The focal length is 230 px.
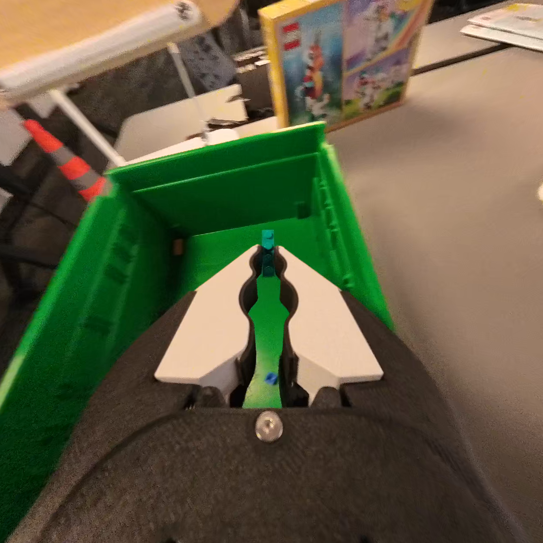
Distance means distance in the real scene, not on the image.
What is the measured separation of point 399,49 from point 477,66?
0.625 feet

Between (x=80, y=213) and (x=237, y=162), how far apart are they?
81.44 inches

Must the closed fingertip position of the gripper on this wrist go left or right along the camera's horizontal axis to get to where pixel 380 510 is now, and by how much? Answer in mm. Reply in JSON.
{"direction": "right", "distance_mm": 19}

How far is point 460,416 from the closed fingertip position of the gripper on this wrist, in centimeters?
18.1

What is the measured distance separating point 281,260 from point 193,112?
514 millimetres

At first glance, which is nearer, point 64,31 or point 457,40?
point 64,31

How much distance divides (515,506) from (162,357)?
0.227m

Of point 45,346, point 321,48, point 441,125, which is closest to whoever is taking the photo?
point 45,346

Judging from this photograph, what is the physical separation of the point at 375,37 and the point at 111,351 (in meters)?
0.441

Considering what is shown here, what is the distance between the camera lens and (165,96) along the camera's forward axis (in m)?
2.430

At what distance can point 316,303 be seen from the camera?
9.0 cm

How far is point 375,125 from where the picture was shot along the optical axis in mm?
343

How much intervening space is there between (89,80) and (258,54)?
440.2cm

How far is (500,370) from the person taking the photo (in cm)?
17.2

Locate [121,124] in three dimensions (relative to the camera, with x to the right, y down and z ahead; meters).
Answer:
(-1.505, -1.477, 2.290)

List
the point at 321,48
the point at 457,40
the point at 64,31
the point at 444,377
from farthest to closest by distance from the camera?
the point at 457,40, the point at 321,48, the point at 64,31, the point at 444,377

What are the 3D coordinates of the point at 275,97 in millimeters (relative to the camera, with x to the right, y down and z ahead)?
(6, -245, 322)

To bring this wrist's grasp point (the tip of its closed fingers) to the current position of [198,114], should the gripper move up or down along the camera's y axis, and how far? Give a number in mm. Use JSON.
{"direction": "up", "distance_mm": 309}

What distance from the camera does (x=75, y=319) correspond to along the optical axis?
0.168 m

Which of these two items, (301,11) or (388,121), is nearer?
(301,11)

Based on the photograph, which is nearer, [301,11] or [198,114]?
[301,11]

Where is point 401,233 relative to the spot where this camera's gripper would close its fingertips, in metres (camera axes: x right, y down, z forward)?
(0.139, -0.025, 0.093)

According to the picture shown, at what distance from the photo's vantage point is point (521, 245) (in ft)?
0.706

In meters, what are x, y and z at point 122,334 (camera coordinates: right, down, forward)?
(-0.133, 0.056, 0.203)

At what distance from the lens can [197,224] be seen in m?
0.285

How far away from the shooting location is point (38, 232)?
167.0 centimetres

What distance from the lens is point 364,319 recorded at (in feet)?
0.272
